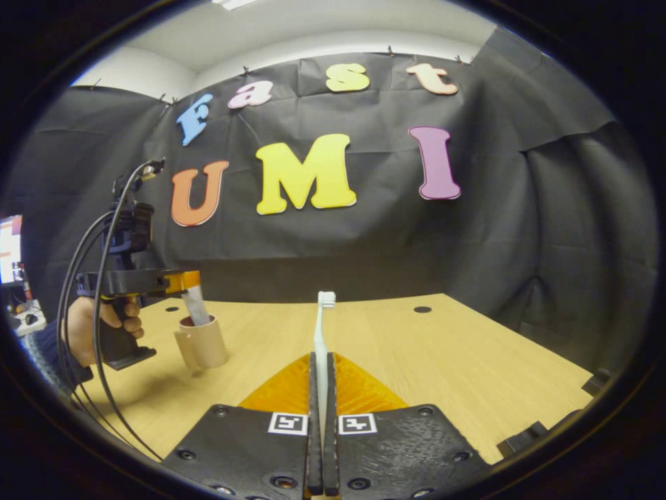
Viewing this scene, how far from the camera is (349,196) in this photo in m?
0.73

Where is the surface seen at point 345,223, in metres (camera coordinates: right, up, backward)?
(0.041, 0.101, -0.736)

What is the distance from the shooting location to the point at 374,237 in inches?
28.40

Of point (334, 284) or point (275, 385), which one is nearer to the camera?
point (275, 385)

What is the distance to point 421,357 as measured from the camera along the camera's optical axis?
1.141 feet

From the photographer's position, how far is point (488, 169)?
2.026 ft

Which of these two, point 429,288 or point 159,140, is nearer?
point 429,288

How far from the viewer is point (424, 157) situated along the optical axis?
25.22 inches

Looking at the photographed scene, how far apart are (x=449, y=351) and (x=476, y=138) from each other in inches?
32.42

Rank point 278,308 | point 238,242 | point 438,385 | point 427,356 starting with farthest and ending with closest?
point 238,242, point 278,308, point 427,356, point 438,385

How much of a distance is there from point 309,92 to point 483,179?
0.83 m

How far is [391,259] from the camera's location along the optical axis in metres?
0.73

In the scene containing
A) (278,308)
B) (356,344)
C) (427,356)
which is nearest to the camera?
(427,356)

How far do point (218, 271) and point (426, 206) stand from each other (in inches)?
32.23

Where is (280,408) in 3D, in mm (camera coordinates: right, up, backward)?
(-22, -79, -72)

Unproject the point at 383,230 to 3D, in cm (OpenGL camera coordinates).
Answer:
(16.7, 7.1, -71.3)

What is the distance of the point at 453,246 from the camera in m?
0.68

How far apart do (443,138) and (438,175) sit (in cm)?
17.3

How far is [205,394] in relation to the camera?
238 millimetres

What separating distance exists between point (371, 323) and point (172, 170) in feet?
3.91

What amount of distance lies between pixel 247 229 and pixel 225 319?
0.39 m

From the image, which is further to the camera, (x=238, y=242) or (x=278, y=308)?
(x=238, y=242)

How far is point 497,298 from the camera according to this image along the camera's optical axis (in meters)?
0.65
